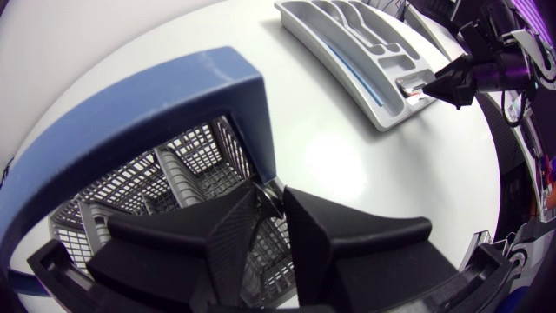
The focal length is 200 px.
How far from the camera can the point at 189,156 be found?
18.4 cm

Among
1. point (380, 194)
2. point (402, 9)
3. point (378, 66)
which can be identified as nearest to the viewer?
point (380, 194)

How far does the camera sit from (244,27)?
401 millimetres

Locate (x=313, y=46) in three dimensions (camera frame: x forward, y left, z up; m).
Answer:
(0.333, -0.081, 0.179)

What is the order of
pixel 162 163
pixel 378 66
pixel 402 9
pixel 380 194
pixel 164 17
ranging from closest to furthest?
pixel 162 163 < pixel 380 194 < pixel 378 66 < pixel 164 17 < pixel 402 9

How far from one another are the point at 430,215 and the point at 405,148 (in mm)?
121

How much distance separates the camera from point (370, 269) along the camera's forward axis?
3.5 centimetres

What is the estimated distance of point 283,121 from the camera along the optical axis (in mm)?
282

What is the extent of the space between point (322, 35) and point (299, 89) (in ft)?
0.614

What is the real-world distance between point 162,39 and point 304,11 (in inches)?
13.86

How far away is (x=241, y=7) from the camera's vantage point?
45.9cm

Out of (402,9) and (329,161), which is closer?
(329,161)

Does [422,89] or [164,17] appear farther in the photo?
[164,17]

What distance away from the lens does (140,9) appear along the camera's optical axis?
354 mm

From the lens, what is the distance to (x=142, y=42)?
15.19 inches

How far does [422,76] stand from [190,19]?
23.95 inches

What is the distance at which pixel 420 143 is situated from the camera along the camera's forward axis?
0.276 meters

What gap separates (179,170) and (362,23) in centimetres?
52.1

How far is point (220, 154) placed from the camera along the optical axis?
0.713 ft

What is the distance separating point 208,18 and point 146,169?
1.460 ft

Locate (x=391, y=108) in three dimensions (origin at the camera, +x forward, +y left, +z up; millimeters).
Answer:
(296, -214, 59)

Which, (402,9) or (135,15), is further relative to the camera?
(402,9)

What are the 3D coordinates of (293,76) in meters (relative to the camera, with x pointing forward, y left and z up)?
(0.325, -0.040, 0.112)
